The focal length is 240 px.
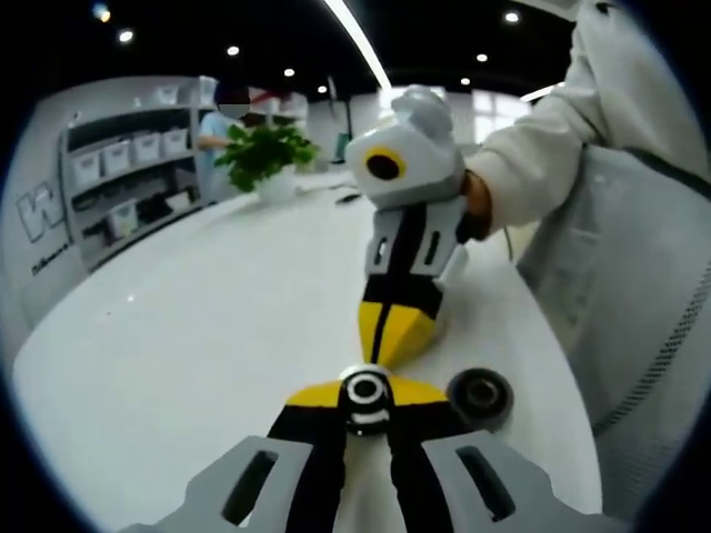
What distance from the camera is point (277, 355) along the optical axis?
168 millimetres

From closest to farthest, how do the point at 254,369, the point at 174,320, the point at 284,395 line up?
the point at 284,395 → the point at 254,369 → the point at 174,320

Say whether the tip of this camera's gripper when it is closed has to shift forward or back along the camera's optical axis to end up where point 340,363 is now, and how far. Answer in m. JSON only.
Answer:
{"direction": "forward", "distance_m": 0.045}

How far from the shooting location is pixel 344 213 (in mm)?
530

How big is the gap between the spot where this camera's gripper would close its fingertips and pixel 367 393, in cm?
0.8

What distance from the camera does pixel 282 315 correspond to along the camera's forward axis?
0.214 metres

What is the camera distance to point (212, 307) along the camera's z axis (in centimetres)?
23.2

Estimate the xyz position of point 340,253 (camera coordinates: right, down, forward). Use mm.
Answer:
(-29, -26, 330)

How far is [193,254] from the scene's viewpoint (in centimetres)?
40.0

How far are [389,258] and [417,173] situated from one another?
6.4 cm

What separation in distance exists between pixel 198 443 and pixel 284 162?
762 mm

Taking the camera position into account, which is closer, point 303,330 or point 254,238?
point 303,330

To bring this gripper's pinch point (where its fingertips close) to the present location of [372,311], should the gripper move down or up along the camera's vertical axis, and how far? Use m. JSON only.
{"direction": "up", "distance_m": 0.032}

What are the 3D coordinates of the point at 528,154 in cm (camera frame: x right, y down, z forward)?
(17.3, -12.1, 17.6)

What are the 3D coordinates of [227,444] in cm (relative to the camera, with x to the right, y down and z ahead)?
(-8.2, 10.5, 9.8)

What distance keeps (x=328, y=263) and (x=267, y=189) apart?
22.09 inches

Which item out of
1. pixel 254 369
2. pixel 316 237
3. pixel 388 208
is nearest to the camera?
pixel 254 369

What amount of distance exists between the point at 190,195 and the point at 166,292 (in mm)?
2567

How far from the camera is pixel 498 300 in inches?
8.17

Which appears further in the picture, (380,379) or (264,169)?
(264,169)

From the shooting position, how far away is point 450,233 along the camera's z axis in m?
0.143

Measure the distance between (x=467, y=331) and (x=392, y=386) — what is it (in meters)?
0.102

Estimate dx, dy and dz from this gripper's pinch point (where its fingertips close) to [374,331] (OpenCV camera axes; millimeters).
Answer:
(6, -20, 36)

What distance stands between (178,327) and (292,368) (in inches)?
6.22

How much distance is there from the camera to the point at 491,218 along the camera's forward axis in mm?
194

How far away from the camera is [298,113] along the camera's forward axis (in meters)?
3.756

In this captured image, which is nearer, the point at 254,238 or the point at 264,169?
the point at 254,238
